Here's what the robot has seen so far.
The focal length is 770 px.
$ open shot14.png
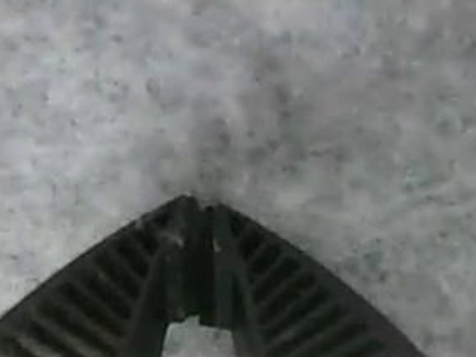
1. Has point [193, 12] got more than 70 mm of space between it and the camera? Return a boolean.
true
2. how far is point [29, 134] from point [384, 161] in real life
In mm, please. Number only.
56
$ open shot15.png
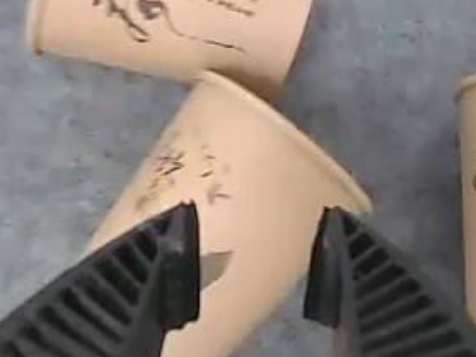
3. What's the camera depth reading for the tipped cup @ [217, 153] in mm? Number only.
218
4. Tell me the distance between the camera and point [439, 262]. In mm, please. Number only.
290
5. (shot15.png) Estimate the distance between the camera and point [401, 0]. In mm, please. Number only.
315
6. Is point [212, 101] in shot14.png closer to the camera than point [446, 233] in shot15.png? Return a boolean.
true
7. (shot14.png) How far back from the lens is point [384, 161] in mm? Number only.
121
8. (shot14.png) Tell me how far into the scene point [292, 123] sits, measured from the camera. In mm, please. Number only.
120
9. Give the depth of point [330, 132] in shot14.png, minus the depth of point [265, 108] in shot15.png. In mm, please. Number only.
-92
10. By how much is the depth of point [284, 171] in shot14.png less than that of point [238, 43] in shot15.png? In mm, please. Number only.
126
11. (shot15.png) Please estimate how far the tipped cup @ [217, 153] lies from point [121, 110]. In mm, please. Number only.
87
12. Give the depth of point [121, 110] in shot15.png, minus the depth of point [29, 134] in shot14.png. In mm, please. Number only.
172
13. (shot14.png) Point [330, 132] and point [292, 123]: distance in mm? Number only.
6
